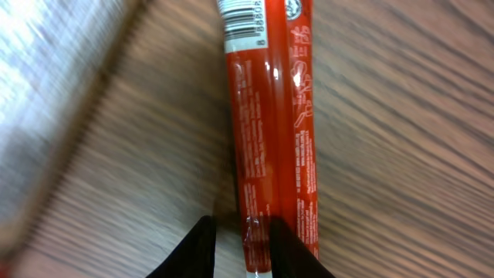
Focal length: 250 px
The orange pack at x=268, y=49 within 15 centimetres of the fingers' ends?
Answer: yes
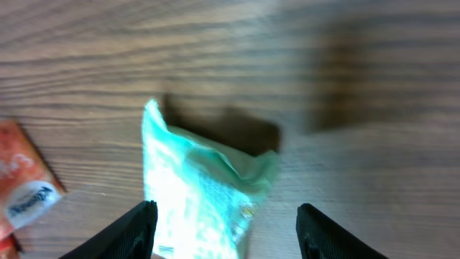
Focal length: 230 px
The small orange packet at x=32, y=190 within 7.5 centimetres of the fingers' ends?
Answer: no
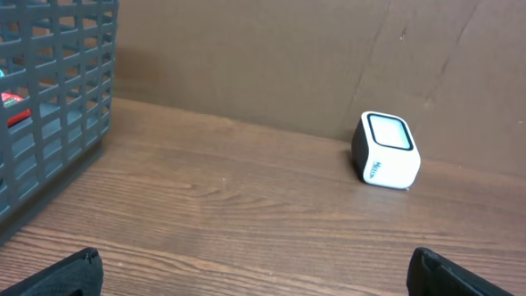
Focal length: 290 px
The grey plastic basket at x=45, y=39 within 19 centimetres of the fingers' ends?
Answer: no
